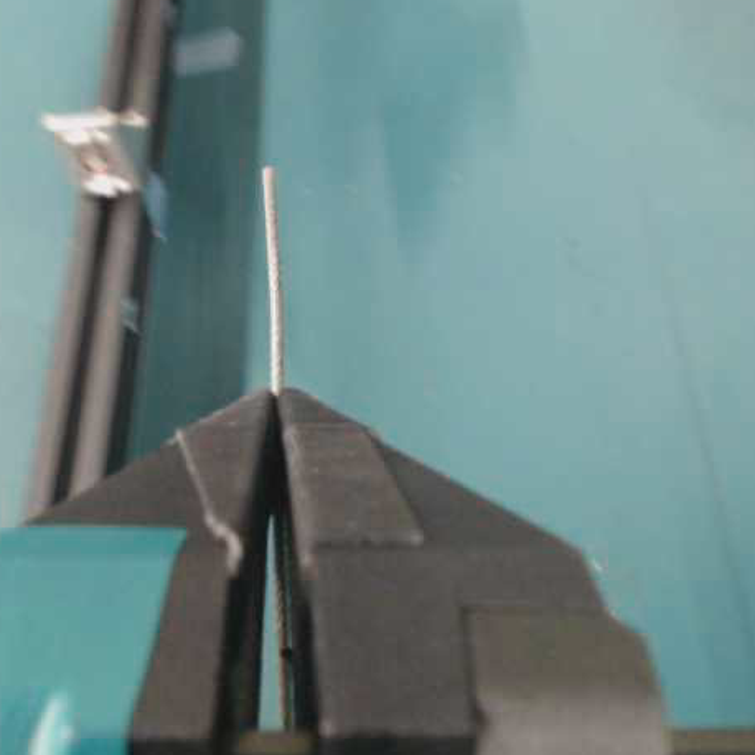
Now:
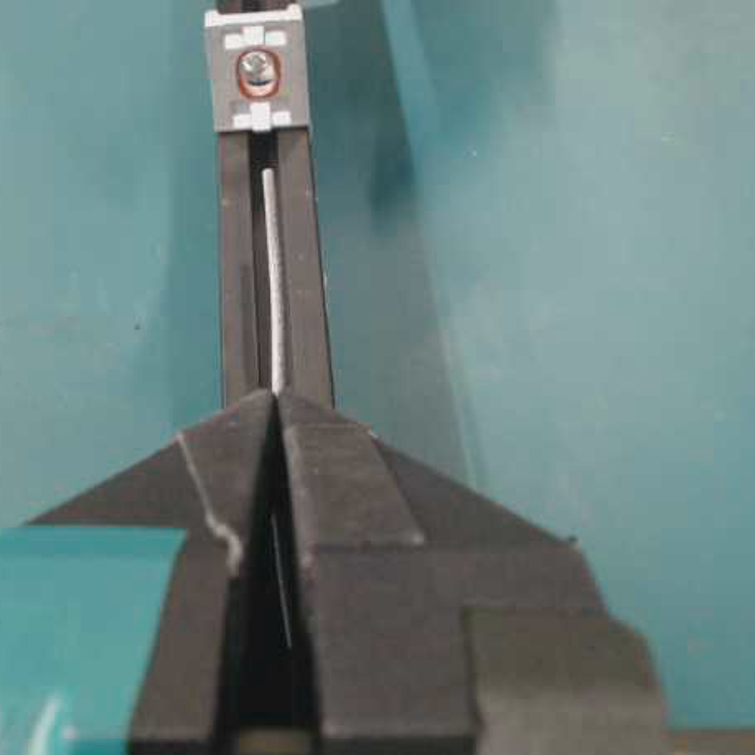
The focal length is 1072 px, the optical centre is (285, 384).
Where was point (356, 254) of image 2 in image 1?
[202, 273]
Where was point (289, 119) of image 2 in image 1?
[124, 186]
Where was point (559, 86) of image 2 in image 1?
[385, 135]
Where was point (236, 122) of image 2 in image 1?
[87, 187]
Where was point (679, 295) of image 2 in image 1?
[430, 306]
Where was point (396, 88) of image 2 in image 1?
[260, 139]
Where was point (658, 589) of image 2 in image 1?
hidden
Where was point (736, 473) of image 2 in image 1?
[432, 441]
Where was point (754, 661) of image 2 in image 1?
hidden
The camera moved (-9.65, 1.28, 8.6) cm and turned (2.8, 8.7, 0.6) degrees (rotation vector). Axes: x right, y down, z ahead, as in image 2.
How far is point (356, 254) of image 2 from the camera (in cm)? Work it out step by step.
Match in image 1: (202, 273)
Lens distortion: small
Without the rotation = (202, 273) rotated by (-2.8, -8.7, -0.6) degrees = (35, 326)
Shift in x = 35 - 356 = -321 px
Pixels from centre = 35 - 285 = -250 px
Depth = (focal length · move right - pixels from centre · move ahead) / shift = (1072 · (-9.65) - (-250) · 8.6) / (-321) = (-10344.8 - (-2150)) / (-321) = -8194.8 / (-321) = 25.5 cm
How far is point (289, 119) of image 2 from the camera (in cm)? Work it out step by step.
Match in image 1: (124, 186)
Lens distortion: small
Without the rotation = (124, 186) rotated by (-2.8, -8.7, -0.6) degrees = (-48, 236)
Shift in x = -48 - 289 = -337 px
Pixels from centre = -48 - 285 = -333 px
Depth = (focal length · move right - pixels from centre · move ahead) / shift = (1072 · (-9.65) - (-333) · 8.6) / (-337) = (-10344.8 - (-2863.8)) / (-337) = -7481 / (-337) = 22.2 cm
